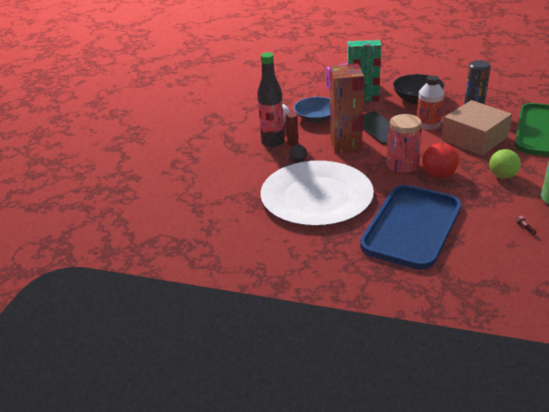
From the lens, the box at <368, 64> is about 165 cm away.
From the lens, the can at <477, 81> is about 156 cm away.
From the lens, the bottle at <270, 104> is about 148 cm away.
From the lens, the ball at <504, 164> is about 133 cm away.
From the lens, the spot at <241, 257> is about 121 cm away.
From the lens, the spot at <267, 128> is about 152 cm away.
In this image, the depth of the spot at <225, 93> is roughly 182 cm.
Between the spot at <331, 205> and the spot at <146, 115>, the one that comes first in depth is the spot at <331, 205>.
